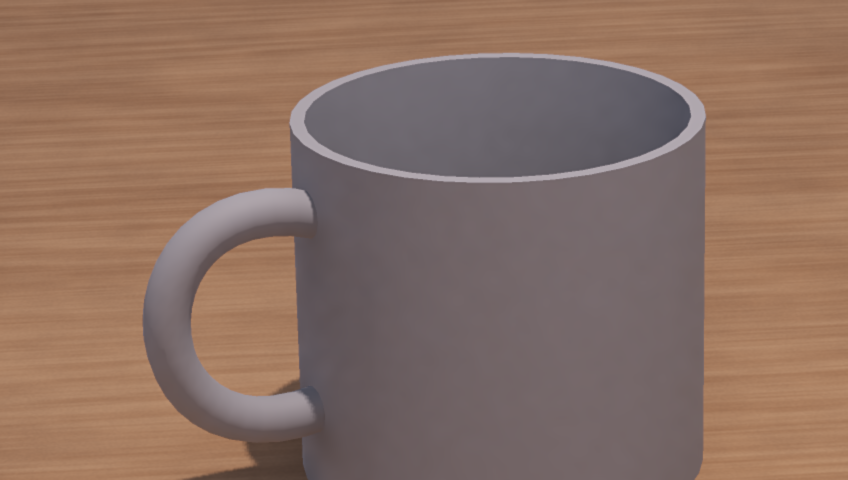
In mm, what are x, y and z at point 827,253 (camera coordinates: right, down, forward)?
(102, 3, 818)

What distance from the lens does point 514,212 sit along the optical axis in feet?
2.101

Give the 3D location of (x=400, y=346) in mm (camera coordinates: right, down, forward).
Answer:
(-5, 22, 656)

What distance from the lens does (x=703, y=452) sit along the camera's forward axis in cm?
70.5

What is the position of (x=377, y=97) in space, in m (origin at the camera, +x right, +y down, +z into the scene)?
(-0.010, -0.031, 0.711)

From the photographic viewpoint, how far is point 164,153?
2.966 ft

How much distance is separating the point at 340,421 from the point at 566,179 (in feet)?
0.248

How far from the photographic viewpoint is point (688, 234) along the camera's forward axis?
667mm

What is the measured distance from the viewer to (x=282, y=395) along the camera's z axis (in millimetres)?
679

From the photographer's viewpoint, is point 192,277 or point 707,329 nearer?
point 192,277

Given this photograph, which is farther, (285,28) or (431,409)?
(285,28)

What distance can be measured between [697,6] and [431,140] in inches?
12.75

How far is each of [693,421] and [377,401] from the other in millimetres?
70

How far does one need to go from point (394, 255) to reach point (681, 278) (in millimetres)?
62

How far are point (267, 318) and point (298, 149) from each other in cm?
12.4

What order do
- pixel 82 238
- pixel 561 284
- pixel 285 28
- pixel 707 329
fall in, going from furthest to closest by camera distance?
1. pixel 285 28
2. pixel 82 238
3. pixel 707 329
4. pixel 561 284

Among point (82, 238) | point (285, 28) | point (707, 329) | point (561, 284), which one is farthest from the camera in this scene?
point (285, 28)

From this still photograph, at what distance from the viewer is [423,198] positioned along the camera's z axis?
0.642 metres

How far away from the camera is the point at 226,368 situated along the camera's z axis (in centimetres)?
75.6

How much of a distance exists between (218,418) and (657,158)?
106 millimetres

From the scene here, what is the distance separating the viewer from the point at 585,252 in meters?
0.647

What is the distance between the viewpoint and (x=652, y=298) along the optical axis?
2.166 feet
